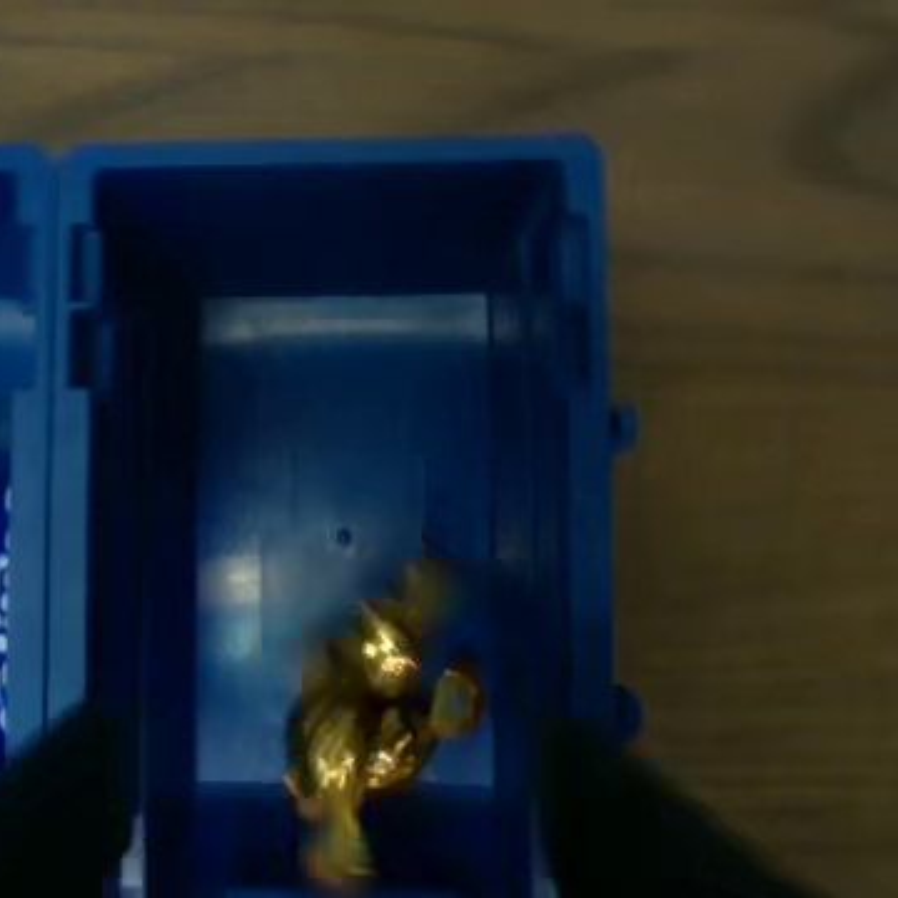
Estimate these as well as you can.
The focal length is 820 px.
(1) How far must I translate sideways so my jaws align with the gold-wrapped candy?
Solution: right by 0.7 cm
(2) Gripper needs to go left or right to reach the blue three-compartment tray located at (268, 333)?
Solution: left
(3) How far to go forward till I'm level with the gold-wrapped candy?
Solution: about 6.7 cm
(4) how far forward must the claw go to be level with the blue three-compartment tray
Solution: about 14.2 cm
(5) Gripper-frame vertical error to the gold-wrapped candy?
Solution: down by 7.2 cm
